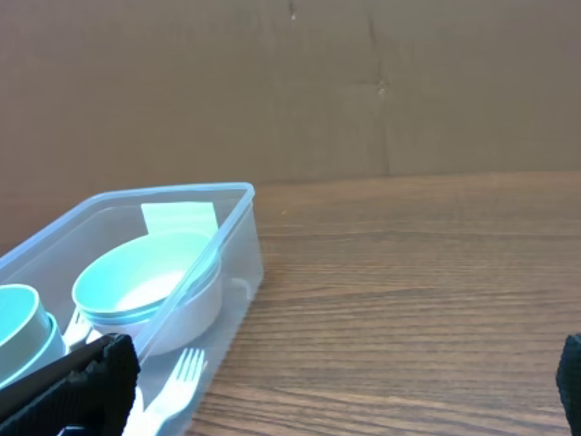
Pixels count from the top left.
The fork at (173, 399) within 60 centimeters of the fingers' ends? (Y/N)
Y
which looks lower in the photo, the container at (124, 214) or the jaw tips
The jaw tips are lower in the photo.
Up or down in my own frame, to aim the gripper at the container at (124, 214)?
You'd move down.
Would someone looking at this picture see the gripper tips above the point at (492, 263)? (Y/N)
N.
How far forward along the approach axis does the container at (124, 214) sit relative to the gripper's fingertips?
Around 0.337 meters forward.
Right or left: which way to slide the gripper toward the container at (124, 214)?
My answer: left.
